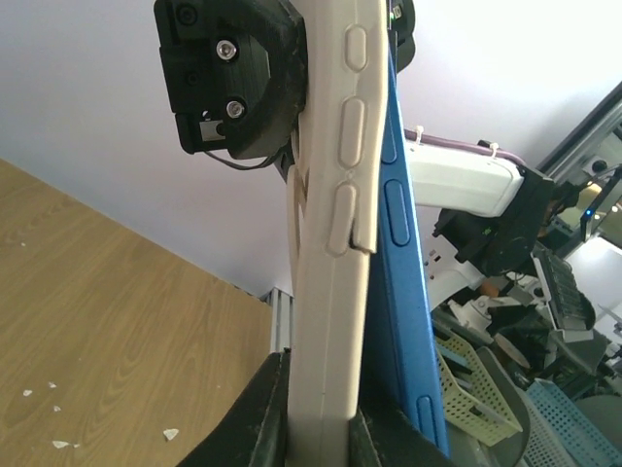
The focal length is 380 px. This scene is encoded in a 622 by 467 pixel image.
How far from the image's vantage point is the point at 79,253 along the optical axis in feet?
1.815

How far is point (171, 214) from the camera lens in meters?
0.732

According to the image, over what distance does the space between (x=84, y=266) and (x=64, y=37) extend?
1.208 feet

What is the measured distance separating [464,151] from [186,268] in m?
0.513

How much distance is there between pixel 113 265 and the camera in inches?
22.79

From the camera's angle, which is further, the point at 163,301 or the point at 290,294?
the point at 290,294

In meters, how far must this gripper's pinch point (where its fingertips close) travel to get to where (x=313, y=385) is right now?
0.030

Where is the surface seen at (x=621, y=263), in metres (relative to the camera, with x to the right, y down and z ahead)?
(2.692, 0.221, 3.255)

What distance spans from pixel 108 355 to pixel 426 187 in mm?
409

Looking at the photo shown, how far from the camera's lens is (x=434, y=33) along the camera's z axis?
2.037ft

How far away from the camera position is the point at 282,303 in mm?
797

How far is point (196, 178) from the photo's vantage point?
70.6cm

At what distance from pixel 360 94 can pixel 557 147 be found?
2.654 feet

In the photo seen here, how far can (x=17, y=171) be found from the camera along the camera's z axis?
2.000 feet

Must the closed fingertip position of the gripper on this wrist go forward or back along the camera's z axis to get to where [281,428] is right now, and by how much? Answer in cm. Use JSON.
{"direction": "back", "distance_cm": 3.3}

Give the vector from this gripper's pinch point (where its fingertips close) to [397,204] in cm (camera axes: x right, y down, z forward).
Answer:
(1.9, -4.1, -1.1)

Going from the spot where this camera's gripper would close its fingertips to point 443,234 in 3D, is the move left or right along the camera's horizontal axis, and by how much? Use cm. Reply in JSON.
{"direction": "right", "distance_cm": 15.7}

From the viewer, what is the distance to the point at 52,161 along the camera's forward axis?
674 millimetres

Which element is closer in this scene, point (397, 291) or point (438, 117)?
point (397, 291)

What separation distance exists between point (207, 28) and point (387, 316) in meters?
0.129

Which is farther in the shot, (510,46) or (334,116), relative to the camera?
(510,46)

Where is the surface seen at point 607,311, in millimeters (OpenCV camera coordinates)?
(2669, 663, 3373)

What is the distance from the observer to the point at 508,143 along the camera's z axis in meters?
0.710

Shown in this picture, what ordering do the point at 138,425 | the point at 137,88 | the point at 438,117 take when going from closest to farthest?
the point at 138,425
the point at 137,88
the point at 438,117

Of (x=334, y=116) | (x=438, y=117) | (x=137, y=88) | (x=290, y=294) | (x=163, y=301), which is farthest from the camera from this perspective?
(x=290, y=294)

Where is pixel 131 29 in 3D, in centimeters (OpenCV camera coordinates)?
(-28.2, -33.0, 59.8)

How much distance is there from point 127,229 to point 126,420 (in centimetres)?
36.1
